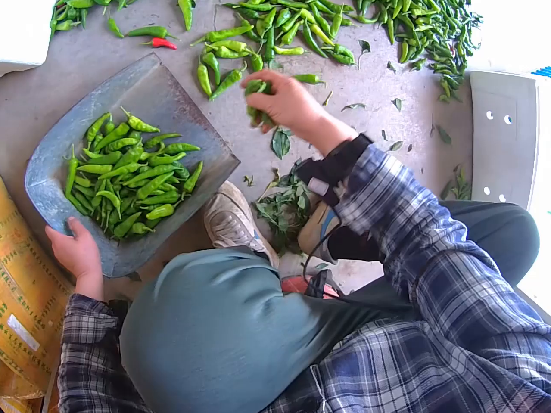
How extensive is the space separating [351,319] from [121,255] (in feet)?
1.390

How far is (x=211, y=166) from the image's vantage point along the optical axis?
0.489 metres

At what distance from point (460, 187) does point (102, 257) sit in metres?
1.010

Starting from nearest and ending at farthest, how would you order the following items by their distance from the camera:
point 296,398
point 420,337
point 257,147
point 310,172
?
point 296,398
point 420,337
point 310,172
point 257,147

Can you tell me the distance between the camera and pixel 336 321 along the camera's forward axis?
0.898 ft

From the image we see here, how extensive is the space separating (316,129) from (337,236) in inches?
11.00

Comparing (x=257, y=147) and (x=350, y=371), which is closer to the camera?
(x=350, y=371)

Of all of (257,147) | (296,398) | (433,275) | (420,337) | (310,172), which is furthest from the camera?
(257,147)

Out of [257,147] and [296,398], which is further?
[257,147]

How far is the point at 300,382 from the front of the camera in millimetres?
165

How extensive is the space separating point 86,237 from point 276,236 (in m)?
0.393

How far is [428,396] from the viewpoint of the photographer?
4.83 inches

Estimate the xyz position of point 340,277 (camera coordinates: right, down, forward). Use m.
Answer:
(0.183, 0.198, 0.707)

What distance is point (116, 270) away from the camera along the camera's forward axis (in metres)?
0.403

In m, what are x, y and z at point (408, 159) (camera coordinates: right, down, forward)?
(0.349, -0.125, 0.623)

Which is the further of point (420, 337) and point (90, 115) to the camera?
point (90, 115)

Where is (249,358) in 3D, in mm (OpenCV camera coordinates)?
(-13, 80, 123)

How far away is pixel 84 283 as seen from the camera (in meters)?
0.310

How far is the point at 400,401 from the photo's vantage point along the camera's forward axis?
0.136 metres

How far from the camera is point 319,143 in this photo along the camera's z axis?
328 millimetres

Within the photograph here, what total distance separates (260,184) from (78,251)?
14.31 inches

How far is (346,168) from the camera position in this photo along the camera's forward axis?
0.310 m

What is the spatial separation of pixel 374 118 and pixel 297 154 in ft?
0.682
